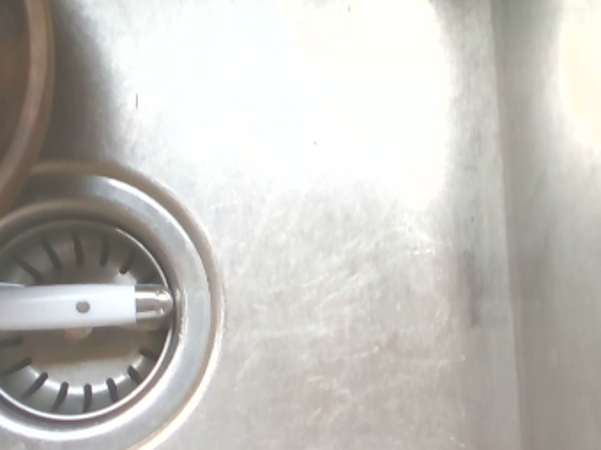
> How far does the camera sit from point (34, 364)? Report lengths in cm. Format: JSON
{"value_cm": 41.5}
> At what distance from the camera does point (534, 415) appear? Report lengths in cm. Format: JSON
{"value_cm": 36.4}
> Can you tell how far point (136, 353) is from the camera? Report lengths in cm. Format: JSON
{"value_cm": 41.3}
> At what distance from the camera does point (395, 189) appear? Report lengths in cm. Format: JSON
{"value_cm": 40.2}
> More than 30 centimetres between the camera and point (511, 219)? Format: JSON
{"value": true}
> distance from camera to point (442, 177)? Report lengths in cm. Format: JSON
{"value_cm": 40.2}
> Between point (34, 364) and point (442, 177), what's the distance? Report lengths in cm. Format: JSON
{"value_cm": 17.2}
